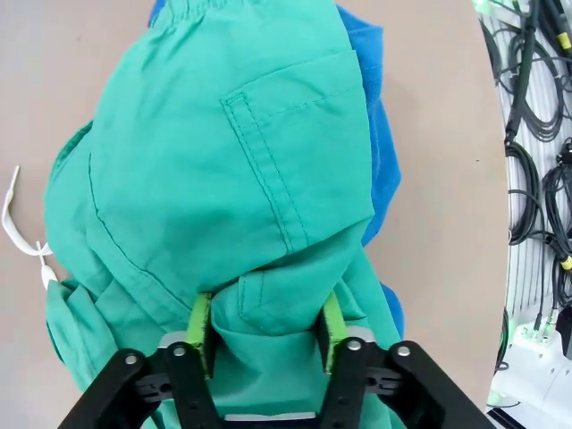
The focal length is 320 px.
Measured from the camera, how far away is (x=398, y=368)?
0.10m

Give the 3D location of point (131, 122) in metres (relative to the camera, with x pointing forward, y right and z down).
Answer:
(0.114, -0.060, -0.037)

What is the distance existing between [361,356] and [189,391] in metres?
0.06

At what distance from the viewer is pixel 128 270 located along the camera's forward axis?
0.418 feet

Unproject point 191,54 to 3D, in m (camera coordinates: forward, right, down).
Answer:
(0.112, -0.036, -0.063)

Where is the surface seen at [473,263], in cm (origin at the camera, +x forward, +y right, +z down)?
(28.6, 18.9, 4.7)

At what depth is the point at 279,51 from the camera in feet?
0.35

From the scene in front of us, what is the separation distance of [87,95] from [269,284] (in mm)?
185

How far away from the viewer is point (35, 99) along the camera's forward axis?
0.571ft

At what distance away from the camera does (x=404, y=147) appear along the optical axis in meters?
0.25

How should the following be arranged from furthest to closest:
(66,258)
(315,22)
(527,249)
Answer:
(527,249)
(66,258)
(315,22)

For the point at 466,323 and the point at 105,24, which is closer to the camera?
the point at 105,24

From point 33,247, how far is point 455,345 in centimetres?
39.6

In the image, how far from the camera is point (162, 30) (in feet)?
0.38

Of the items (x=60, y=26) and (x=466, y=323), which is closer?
(x=60, y=26)

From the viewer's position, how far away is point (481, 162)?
278mm

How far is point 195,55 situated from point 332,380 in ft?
0.40

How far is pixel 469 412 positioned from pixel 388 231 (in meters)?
0.19

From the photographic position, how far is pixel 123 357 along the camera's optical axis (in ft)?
0.31

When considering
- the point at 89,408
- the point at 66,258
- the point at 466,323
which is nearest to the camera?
the point at 89,408

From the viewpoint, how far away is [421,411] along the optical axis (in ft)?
0.27

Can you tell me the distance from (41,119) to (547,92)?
2.747ft

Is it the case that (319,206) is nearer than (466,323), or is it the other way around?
(319,206)
